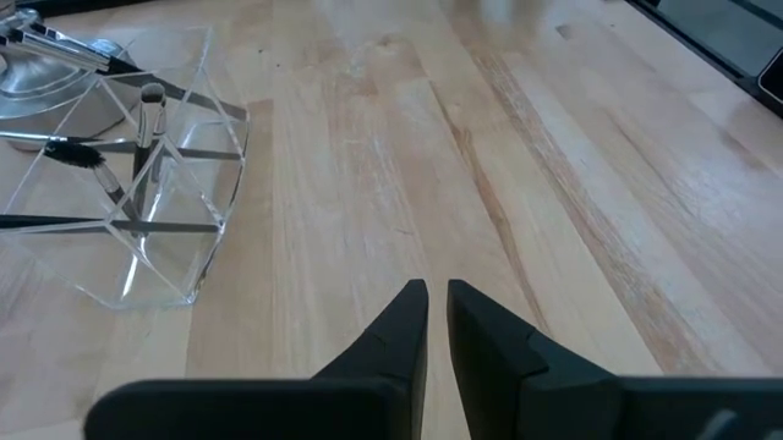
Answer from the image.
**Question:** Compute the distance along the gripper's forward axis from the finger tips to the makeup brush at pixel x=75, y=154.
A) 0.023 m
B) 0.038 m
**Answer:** B

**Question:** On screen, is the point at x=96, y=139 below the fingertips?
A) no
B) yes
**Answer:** A

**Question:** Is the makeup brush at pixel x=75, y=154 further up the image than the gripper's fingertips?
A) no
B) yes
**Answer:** B

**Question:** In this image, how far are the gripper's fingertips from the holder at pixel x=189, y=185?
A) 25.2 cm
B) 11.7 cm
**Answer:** A

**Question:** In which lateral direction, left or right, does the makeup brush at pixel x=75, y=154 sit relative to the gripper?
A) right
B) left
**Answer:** B

